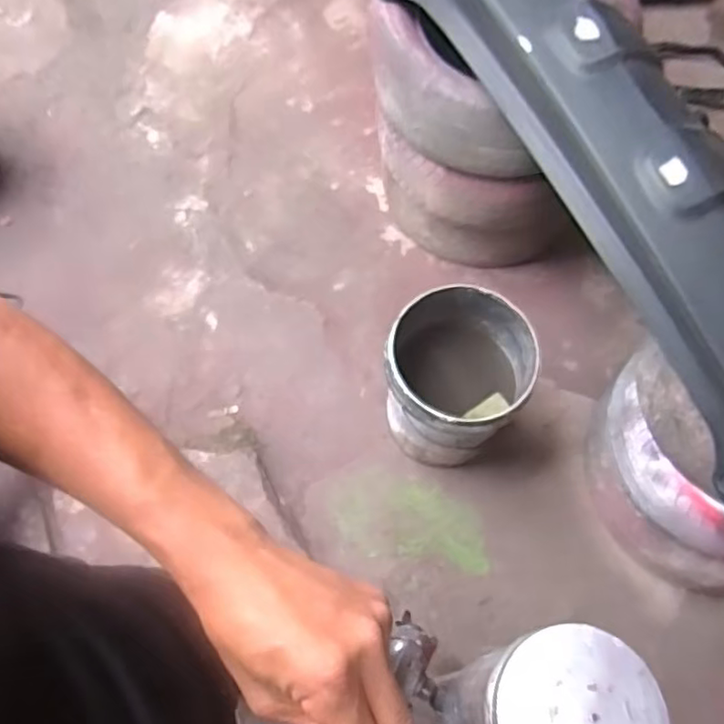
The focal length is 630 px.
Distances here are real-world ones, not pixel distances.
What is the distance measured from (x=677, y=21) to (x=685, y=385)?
1.51 meters

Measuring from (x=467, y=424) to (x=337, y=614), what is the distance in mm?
935

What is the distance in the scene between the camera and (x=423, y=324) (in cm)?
141.8

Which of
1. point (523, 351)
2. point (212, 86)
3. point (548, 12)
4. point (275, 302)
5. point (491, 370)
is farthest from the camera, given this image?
point (212, 86)

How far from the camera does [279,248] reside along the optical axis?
178.6 cm

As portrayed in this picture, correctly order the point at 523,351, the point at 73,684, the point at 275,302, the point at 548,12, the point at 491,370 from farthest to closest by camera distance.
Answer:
the point at 275,302
the point at 491,370
the point at 523,351
the point at 548,12
the point at 73,684

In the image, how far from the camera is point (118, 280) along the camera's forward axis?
1.76m

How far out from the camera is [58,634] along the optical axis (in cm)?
36.7

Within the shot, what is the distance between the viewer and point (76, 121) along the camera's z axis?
1.90 meters

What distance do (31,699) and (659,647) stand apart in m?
1.41

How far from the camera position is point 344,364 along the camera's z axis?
1.62 metres

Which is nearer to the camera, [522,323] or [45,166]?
[522,323]

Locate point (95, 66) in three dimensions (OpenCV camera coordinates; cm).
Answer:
(-74.1, -79.0, 197.8)

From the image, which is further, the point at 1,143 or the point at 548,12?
the point at 1,143

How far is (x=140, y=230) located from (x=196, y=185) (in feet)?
0.63

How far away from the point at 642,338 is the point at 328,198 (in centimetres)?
90.3

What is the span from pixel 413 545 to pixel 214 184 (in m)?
1.10

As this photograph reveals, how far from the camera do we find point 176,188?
181.8 centimetres

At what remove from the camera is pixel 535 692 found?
0.793 feet

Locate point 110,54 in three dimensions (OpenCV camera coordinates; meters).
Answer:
(-0.697, -0.821, 1.980)

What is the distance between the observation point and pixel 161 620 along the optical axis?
388 mm

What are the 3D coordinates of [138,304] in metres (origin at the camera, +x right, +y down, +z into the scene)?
(-0.584, -0.130, 1.720)

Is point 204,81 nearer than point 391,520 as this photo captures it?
No
